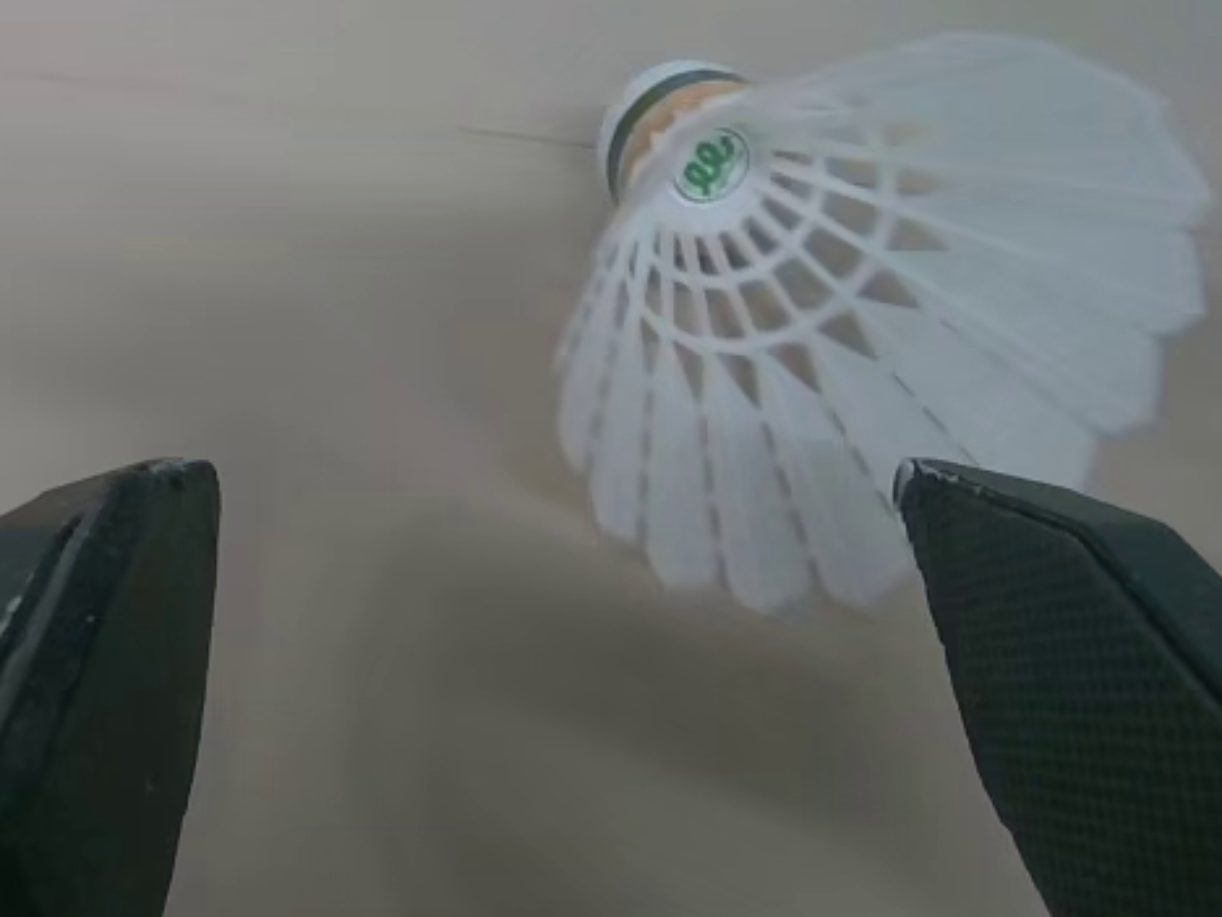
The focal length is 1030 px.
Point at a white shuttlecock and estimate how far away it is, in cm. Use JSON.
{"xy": [876, 293], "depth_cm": 14.0}
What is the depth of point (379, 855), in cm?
9.8
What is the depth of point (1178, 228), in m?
0.131
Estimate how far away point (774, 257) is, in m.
0.142
